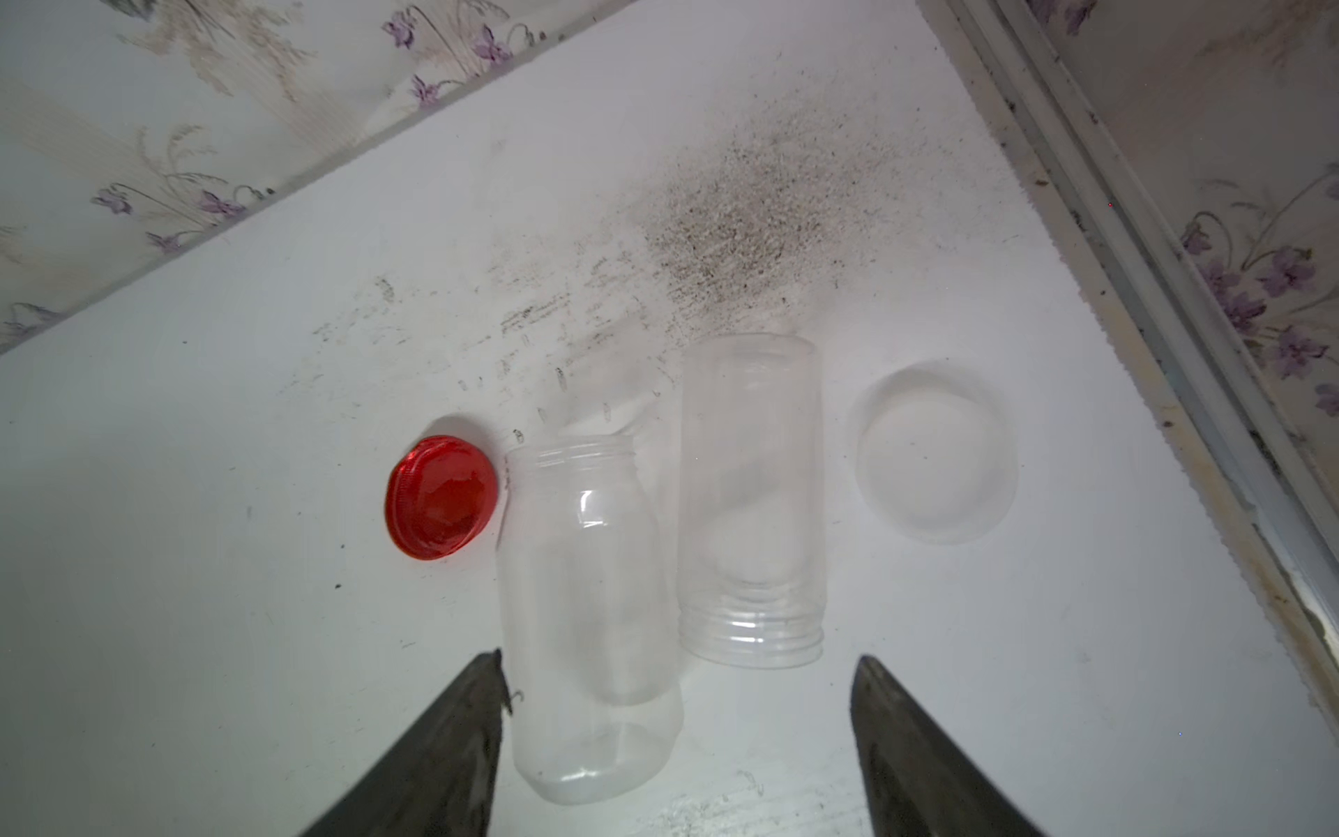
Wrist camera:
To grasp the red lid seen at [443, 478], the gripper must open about 2.6 inches.
